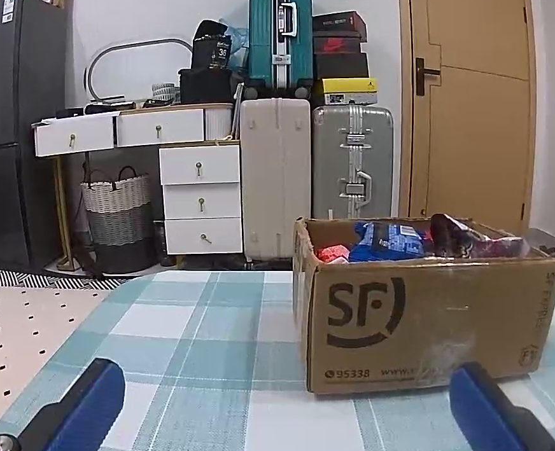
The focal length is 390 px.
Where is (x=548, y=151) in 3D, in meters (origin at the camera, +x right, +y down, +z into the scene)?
(2.393, -0.704, 2.840)

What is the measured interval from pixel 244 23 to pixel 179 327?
2.415 meters

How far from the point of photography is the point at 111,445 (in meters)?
0.260

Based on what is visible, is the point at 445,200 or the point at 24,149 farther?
the point at 445,200

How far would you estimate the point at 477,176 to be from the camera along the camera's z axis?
2.939 metres

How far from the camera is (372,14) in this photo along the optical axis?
2.571m

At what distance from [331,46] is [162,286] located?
81.90 inches

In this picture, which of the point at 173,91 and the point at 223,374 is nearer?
the point at 223,374

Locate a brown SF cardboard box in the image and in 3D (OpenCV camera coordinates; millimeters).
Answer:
(426,320), at (126, 80, 309)

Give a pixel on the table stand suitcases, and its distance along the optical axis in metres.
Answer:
[317,179], 2.113 metres

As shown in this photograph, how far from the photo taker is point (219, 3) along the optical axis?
7.714ft

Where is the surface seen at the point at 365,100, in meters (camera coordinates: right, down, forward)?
(0.510, -0.737, 2.182)

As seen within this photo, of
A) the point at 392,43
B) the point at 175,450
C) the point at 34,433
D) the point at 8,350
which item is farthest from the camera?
the point at 392,43

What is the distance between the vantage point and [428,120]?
2.817 meters

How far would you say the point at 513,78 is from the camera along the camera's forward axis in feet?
9.041

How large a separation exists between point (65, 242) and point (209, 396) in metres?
2.405

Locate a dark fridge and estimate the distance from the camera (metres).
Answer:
[6,128], 1.777 metres

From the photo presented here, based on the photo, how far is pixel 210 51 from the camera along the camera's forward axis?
208.4cm

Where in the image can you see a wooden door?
(470, 71)

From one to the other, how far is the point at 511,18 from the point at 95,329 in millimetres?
3697

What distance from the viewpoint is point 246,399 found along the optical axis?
0.333 m
